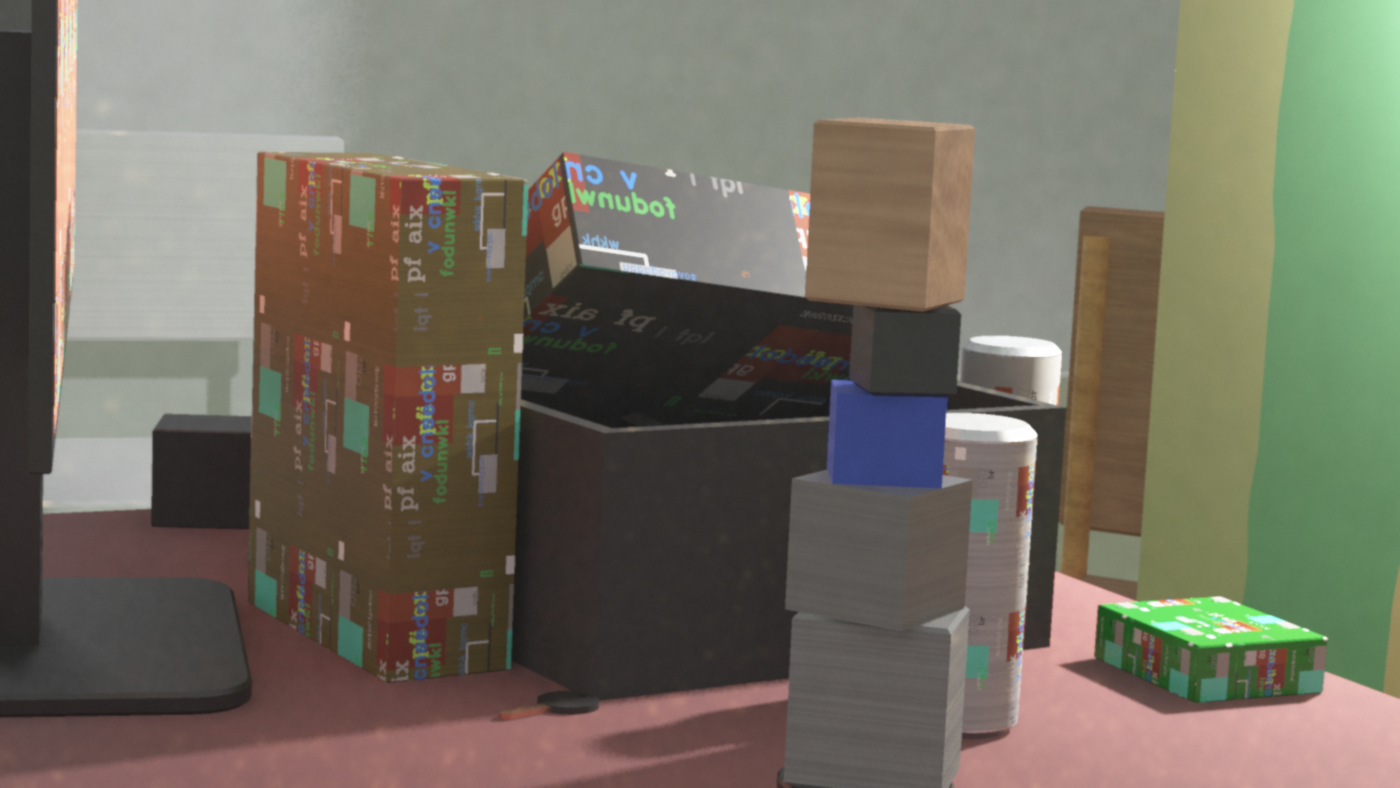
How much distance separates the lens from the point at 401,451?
3.734 ft

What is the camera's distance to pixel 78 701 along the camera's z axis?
3.526 ft

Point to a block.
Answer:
(885, 438)

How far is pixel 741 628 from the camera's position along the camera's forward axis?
1.18 m

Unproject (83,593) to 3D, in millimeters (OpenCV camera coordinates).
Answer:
(-298, 97, 1251)

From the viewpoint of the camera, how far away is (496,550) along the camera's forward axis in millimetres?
1171

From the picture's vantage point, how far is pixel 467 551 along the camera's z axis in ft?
3.81

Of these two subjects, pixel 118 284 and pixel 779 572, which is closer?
pixel 779 572

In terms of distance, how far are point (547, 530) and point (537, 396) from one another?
16.6cm

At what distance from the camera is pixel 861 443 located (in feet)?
2.58

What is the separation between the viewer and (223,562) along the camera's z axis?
1.38 meters

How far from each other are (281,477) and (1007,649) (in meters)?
0.37

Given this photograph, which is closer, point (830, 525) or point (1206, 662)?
point (830, 525)

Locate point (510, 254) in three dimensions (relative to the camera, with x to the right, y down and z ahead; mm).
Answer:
(-84, -62, 1152)

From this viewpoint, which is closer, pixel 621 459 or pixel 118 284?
pixel 621 459

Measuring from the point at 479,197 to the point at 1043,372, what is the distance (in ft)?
1.22

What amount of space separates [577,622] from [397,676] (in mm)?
85

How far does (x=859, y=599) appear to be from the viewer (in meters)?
0.78
